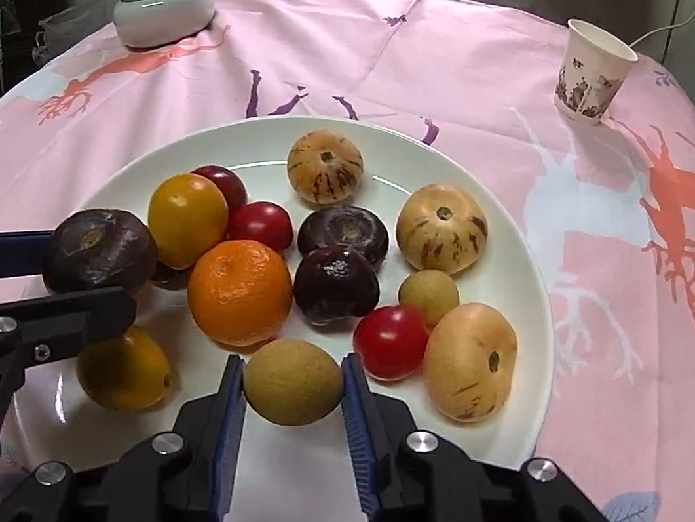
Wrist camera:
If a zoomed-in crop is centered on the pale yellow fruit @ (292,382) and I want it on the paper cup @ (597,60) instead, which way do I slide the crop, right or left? right
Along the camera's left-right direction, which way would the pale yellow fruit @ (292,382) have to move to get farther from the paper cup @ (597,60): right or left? left
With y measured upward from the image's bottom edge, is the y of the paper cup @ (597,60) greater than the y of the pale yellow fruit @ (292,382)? yes
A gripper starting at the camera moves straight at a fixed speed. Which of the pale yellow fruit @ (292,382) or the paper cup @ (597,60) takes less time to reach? the pale yellow fruit
